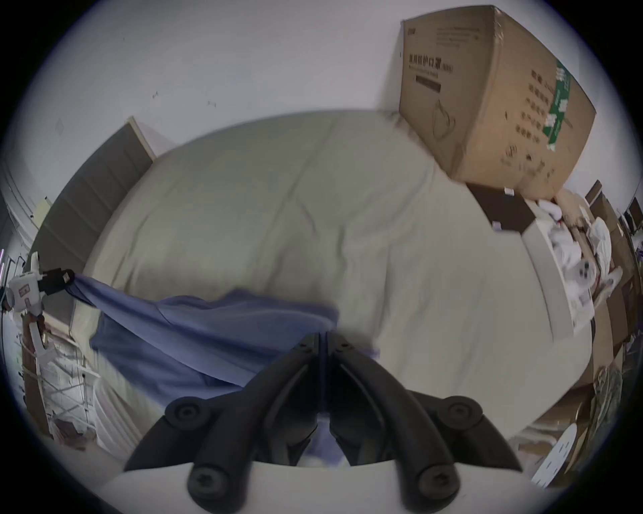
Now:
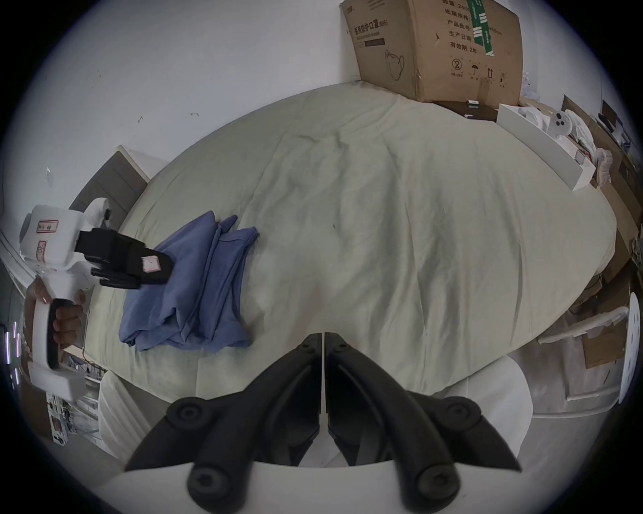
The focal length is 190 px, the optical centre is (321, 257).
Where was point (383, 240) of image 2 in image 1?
hidden
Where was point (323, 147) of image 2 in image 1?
[321, 249]
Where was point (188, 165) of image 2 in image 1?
[189, 173]
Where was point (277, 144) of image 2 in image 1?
[277, 210]
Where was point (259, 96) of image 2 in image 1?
[284, 101]
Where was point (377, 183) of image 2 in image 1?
[354, 339]
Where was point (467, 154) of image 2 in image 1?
[463, 308]
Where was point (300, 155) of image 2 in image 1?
[296, 252]
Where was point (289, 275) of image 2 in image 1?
hidden
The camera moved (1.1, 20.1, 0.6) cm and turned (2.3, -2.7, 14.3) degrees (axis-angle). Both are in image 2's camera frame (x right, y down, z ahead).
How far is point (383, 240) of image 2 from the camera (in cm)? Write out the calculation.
Same point in image 1: hidden, so can't triangulate
Estimated depth ≈ 18.4 cm
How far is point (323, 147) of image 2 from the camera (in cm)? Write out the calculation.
Same point in image 1: (321, 249)
Lens distortion: too large to triangulate
Estimated depth ≈ 31.3 cm
